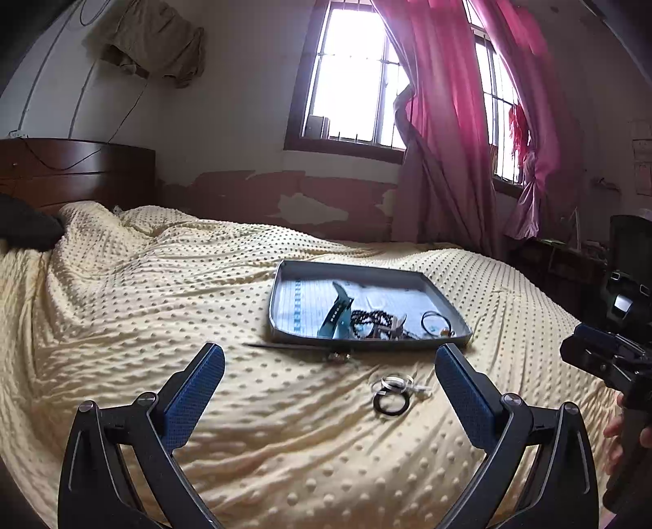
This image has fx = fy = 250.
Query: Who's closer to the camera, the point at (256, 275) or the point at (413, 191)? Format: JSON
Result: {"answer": "point at (256, 275)"}
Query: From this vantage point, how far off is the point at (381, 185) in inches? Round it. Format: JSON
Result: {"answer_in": 49}
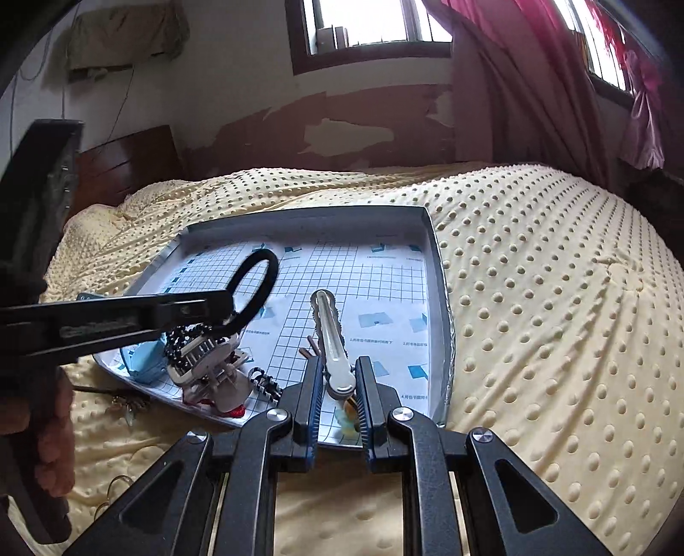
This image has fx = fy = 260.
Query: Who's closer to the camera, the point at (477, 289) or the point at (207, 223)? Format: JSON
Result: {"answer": "point at (477, 289)"}
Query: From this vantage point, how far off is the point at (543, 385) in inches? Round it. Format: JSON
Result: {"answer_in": 5}
